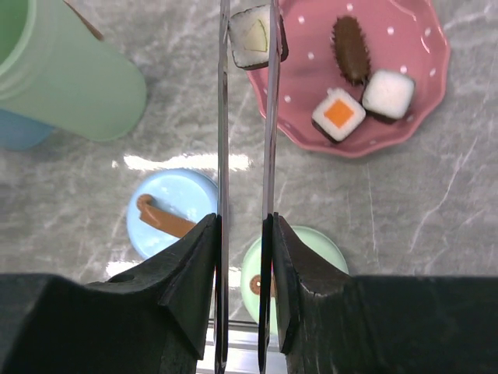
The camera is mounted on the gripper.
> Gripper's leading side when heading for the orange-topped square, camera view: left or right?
Right
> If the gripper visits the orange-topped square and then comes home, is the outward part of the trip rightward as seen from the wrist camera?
Yes
